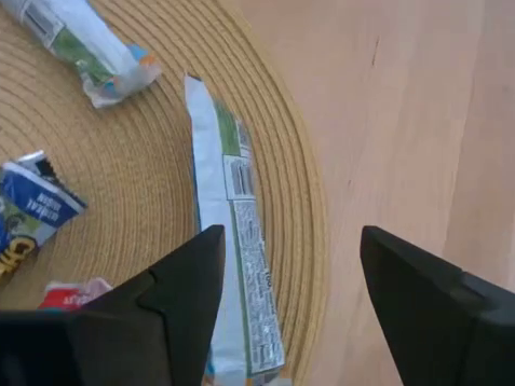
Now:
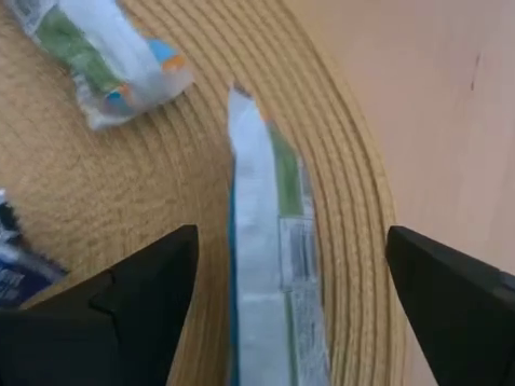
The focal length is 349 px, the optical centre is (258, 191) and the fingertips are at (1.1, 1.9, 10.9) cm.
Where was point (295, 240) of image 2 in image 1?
[235, 170]
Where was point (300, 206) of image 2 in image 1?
[238, 149]
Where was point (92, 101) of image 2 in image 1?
[94, 89]
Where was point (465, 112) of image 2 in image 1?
[368, 81]
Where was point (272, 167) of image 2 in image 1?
[217, 124]
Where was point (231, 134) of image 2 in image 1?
[188, 105]
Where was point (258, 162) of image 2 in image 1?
[207, 121]
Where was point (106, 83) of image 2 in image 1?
[102, 76]
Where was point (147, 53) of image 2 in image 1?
[128, 55]
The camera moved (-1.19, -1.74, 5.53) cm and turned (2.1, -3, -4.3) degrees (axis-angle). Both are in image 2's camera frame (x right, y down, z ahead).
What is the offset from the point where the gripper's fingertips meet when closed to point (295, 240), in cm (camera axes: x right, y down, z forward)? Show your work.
In image 1: (235, 170)
Lens distortion: small
Corrected for the turn = (235, 170) rotated by (-2.1, 3, 4.3) degrees = (254, 182)
Parallax in y = 182 - 240 = -58 px
Pixels from centre = 182 - 191 = -9 px
Depth = (focal length · move down - pixels from centre · move ahead) / parallax = (349 · (-1.74) - (-9) · 5.53) / (-58) = (-607.26 - (-49.77)) / (-58) = -557.49 / (-58) = 9.6 cm
Right of the camera = (x - centre x) · depth / focal length = (295 - 258) · 9.6 / 349 = 1.0 cm
Down from the camera = (y - centre y) · depth / focal length = (240 - 191) · 9.6 / 349 = 1.3 cm
From the fingertips = (right, down, depth) - fingertips = (1.0, 1.3, 9.6) - (1.1, 1.9, 10.9) = (-0.1, -0.6, -1.3) cm
Is that point where the fingertips would close? yes
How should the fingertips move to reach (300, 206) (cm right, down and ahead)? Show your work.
In image 1: (238, 149)
Lens distortion: small
Corrected for the turn = (238, 149) rotated by (-2.1, 3, 4.3) degrees = (259, 161)
Parallax in y = 161 - 206 = -45 px
Pixels from centre = 161 - 191 = -30 px
Depth = (focal length · move down - pixels from centre · move ahead) / parallax = (349 · (-1.74) - (-30) · 5.53) / (-45) = (-607.26 - (-165.9)) / (-45) = -441.36 / (-45) = 9.8 cm
Right of the camera = (x - centre x) · depth / focal length = (300 - 258) · 9.8 / 349 = 1.2 cm
Down from the camera = (y - centre y) · depth / focal length = (206 - 191) · 9.8 / 349 = 0.4 cm
From the fingertips = (right, down, depth) - fingertips = (1.2, 0.4, 9.8) - (1.1, 1.9, 10.9) = (0.1, -1.5, -1.1) cm
Is that point where the fingertips would close? maybe
